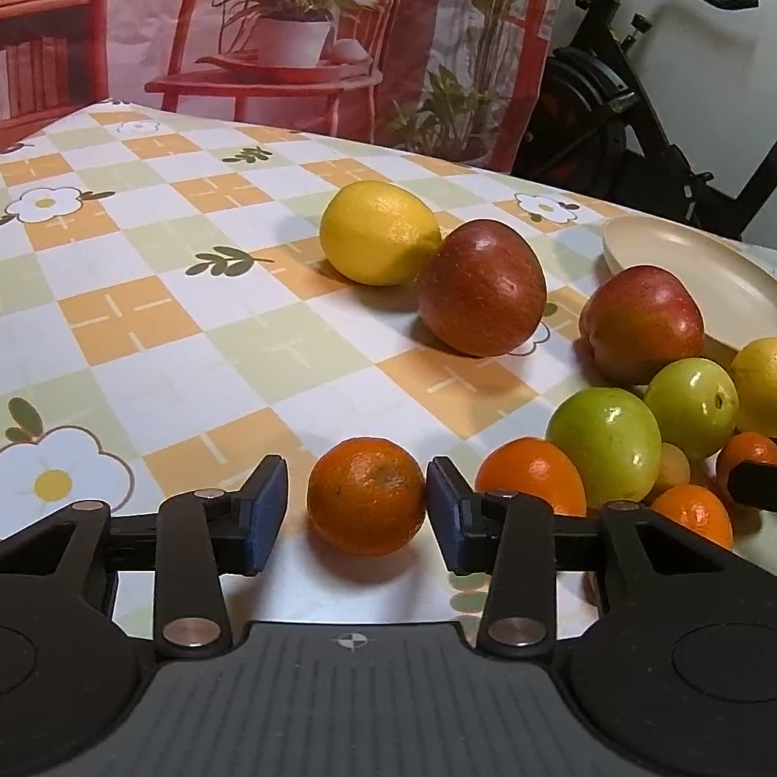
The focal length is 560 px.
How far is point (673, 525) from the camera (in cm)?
8.4
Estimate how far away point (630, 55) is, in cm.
134.6
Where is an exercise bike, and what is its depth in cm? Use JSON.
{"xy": [637, 101], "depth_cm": 115.1}
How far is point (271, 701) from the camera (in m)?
0.05
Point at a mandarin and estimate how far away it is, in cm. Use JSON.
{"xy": [365, 493], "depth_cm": 14.4}
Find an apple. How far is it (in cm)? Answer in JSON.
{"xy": [480, 286], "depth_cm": 23.2}
